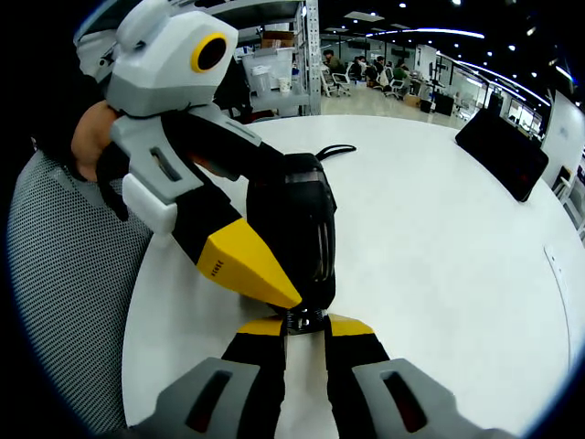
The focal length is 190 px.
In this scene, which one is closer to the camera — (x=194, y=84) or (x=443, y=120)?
(x=194, y=84)

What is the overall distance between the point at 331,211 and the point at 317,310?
0.218ft

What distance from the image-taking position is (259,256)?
77 mm

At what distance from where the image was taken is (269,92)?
87.8 cm

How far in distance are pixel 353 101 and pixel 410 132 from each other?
3.546 metres

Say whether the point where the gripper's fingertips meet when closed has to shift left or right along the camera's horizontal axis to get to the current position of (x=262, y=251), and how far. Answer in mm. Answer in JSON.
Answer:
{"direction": "left", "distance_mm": 20}

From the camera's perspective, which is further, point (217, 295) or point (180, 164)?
point (217, 295)

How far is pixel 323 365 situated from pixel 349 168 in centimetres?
22.2

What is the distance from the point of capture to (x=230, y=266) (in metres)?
0.071

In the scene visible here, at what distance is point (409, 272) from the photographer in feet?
0.460

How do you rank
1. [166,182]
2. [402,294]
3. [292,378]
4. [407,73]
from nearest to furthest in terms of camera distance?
[166,182]
[292,378]
[402,294]
[407,73]

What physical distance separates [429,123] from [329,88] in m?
4.022

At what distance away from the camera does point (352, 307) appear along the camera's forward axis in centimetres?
12.7

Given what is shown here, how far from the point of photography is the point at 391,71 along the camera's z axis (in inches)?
124.68

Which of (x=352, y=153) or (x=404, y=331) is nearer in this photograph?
(x=404, y=331)

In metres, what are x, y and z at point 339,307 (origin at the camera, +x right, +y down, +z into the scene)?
(0.028, 0.060, 0.128)

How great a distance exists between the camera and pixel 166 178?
6.6 centimetres

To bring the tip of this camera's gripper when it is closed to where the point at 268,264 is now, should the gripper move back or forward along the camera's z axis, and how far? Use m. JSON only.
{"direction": "back", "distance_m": 0.047}

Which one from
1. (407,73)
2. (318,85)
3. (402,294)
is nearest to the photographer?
(402,294)

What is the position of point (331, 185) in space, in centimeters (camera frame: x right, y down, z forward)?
(3.6, -4.4, 22.0)

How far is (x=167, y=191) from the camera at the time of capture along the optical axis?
0.063 metres

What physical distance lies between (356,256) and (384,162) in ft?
0.553

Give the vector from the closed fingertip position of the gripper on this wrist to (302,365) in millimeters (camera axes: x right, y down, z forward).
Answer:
(-3, 31, -24)

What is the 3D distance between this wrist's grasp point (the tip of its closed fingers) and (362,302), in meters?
0.042

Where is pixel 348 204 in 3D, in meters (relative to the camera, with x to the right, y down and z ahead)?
(0.051, -0.020, 0.197)

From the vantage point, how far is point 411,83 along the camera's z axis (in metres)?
3.079

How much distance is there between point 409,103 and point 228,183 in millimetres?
4526
